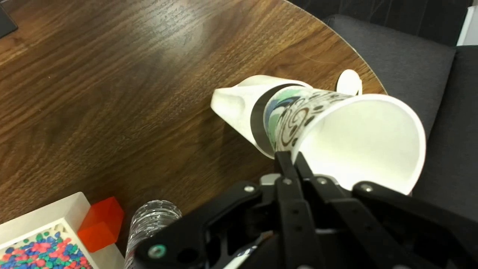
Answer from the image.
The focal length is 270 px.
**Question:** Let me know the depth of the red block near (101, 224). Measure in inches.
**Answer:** 11.4in.

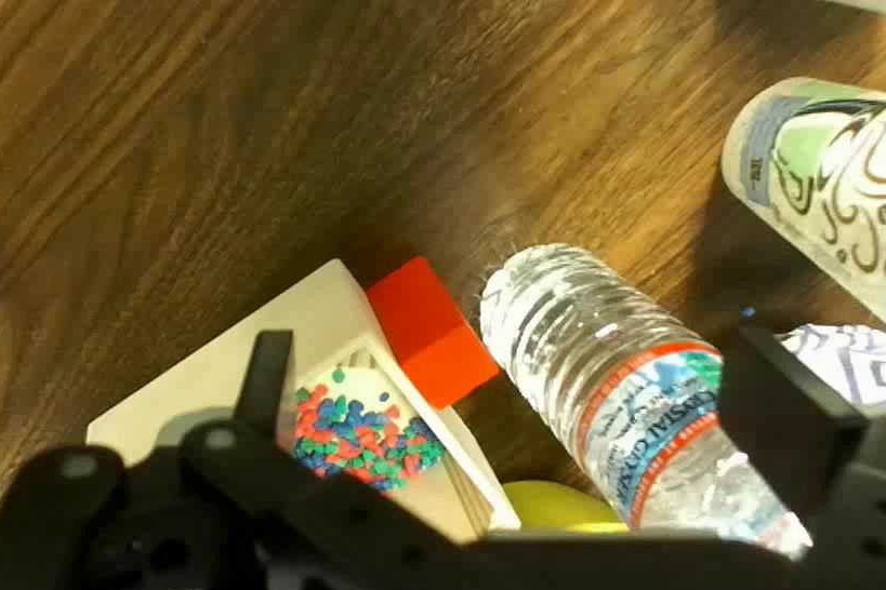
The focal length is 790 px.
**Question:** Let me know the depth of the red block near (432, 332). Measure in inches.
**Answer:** 11.8in.

